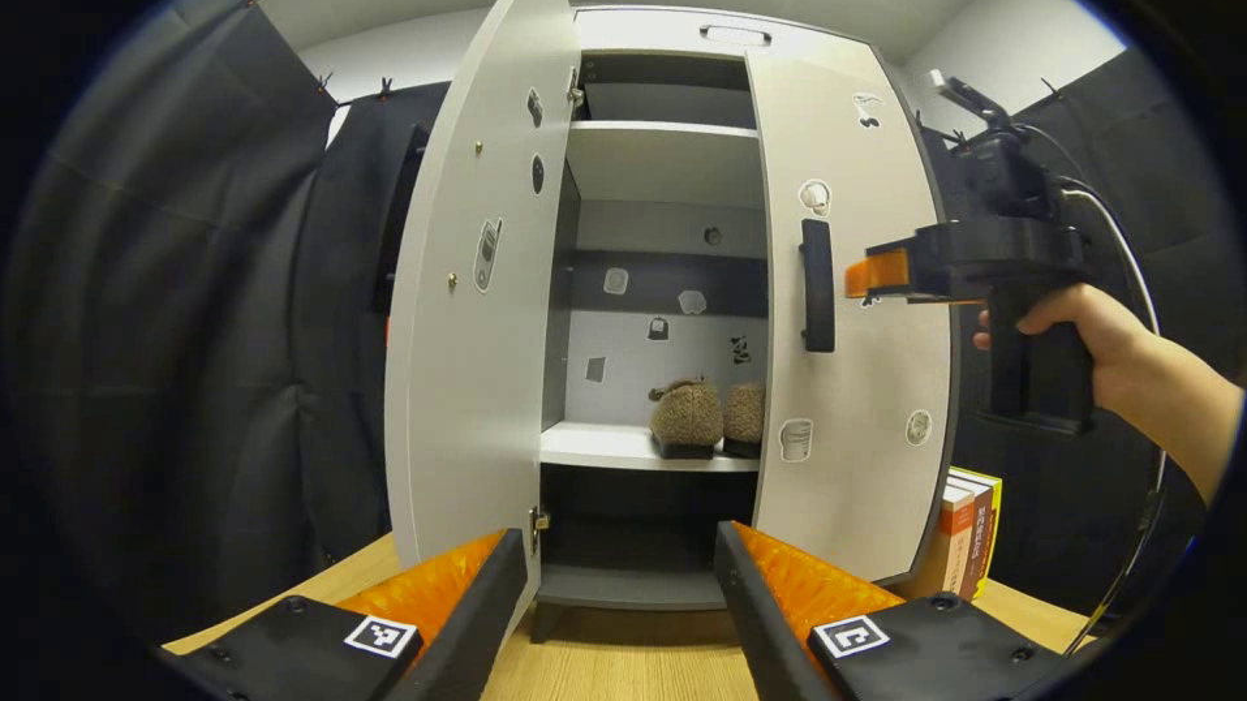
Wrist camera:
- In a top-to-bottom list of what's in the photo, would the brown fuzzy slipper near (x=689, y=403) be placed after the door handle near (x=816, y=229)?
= yes
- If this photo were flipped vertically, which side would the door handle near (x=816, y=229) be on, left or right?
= right
